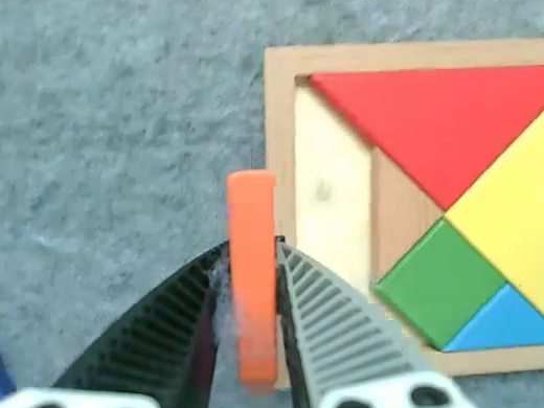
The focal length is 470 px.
Question: does the point at (230, 304) sit further than 70 mm away from the lens
Answer: yes

Question: At what distance from the camera does the point at (486, 223) appear, in mm?
Answer: 172 mm

Question: Would you say the point at (82, 282) sits under 100 mm away from the camera?
Answer: no

Question: Would the point at (355, 352) be more than 120 mm from the camera in this shot?
Answer: no

Question: How far are the point at (214, 104) and the point at (403, 304) from each other, in mm?
Answer: 99 mm

Question: In this image, which is closer: the point at (403, 304) or the point at (317, 399)?
Answer: the point at (317, 399)

